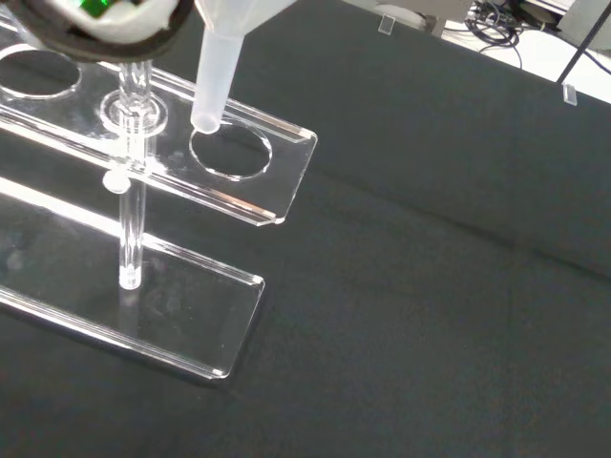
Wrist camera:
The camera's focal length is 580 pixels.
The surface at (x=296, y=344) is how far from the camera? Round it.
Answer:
0.47 metres.
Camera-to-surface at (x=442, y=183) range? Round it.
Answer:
0.64 metres.
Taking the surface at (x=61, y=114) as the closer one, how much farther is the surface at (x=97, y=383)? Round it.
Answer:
0.10 metres.
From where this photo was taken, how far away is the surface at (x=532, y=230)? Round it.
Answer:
0.63 metres.
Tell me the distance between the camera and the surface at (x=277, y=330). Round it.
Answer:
0.48 metres.
